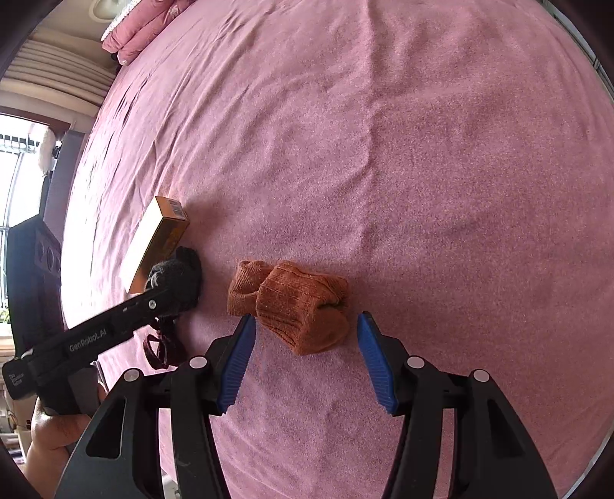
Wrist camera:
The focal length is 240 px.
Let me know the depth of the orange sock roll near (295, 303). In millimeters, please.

Its depth is about 119 millimeters.

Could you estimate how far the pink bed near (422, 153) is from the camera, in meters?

0.130 meters.

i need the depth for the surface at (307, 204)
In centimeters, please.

Its depth is about 16.3 centimeters.

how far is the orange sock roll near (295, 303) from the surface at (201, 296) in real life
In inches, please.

Best guess: 5.1 inches.

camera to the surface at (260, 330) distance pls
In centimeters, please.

It's about 17.5 centimeters away.

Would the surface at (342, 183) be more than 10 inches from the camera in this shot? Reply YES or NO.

NO

